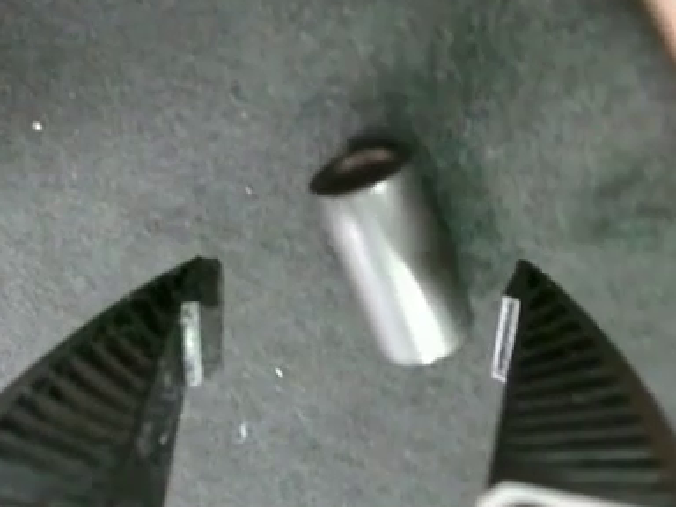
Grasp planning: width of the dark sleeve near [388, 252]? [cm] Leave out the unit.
2.2

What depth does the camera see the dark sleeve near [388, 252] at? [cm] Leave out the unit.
15.4

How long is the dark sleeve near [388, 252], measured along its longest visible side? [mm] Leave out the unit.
49

